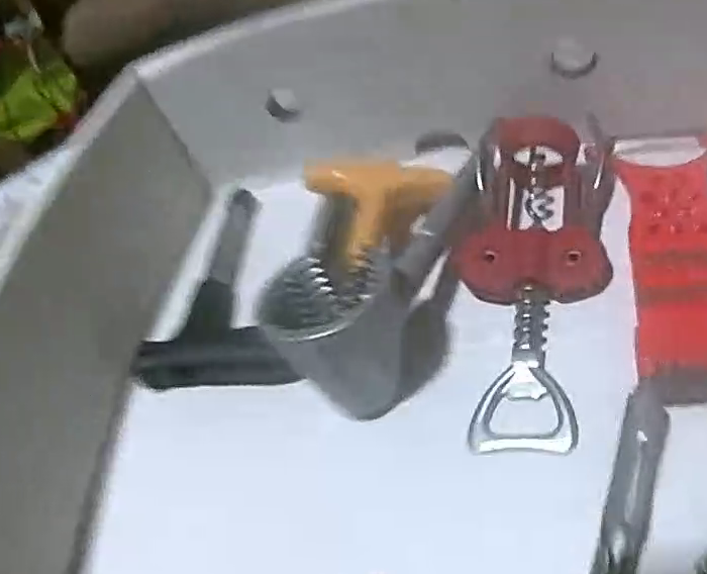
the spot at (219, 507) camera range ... 25 cm
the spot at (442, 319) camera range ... 27 cm
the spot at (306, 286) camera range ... 25 cm
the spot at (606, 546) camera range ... 18 cm
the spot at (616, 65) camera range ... 26 cm
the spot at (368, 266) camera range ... 24 cm
